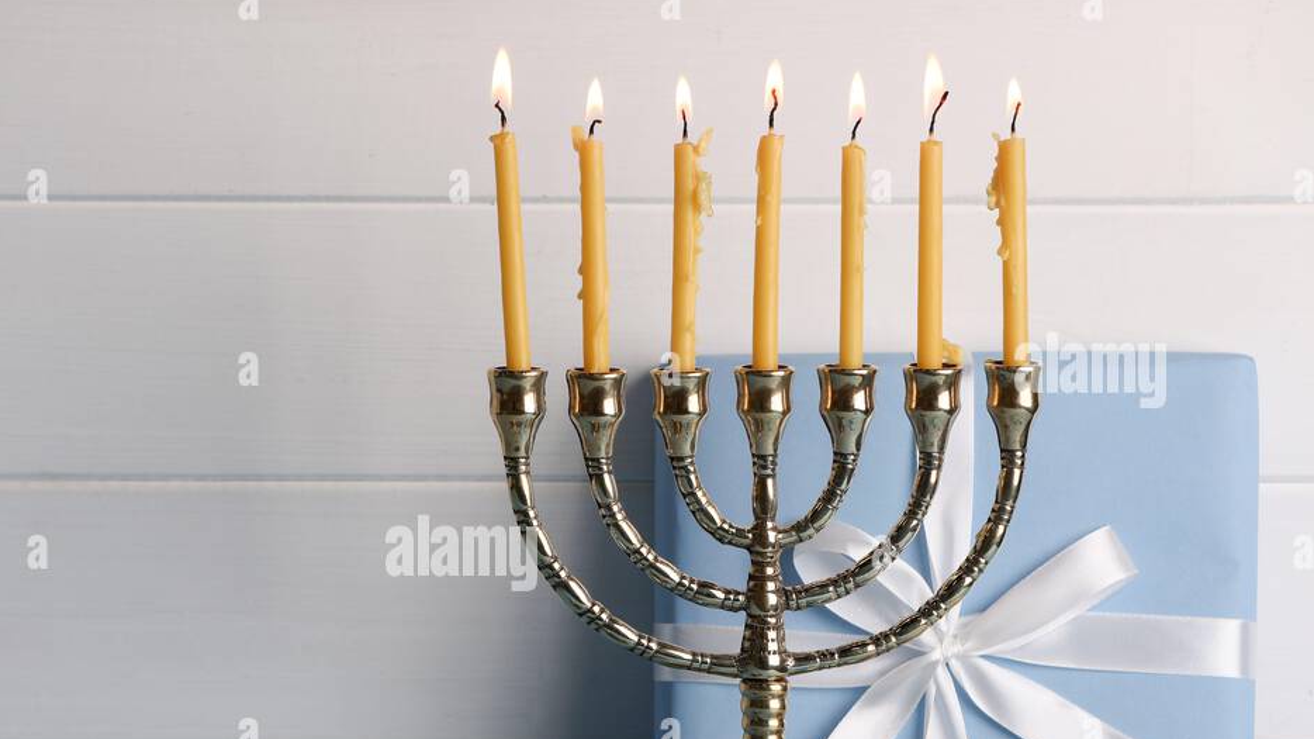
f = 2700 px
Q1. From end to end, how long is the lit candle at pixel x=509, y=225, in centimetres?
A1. 11.4 centimetres

